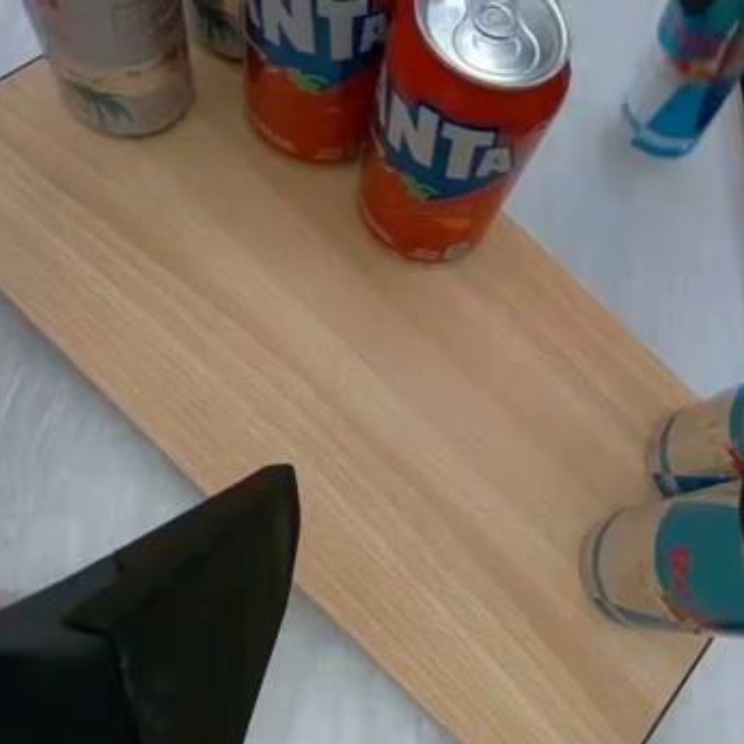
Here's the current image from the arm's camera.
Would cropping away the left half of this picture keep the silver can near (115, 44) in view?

no

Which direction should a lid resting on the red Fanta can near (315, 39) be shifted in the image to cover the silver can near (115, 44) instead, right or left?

left

